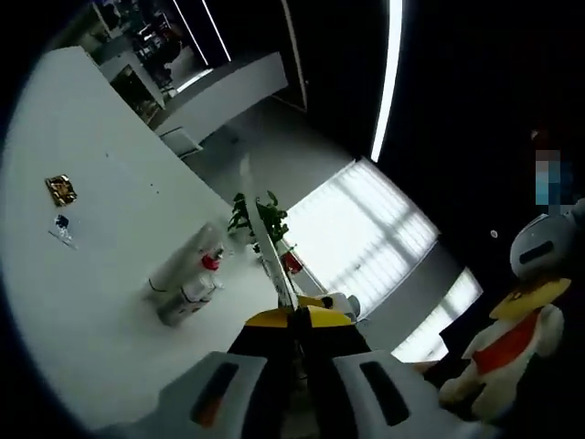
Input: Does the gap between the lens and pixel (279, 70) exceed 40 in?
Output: Yes
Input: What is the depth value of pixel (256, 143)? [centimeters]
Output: Approx. 316 cm
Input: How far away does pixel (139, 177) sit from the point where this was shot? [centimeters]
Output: Approx. 43 cm
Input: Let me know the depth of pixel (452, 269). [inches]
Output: Approx. 81 in
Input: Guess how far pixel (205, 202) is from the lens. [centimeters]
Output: Approx. 100 cm
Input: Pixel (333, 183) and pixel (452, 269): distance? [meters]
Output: Approx. 2.26 m
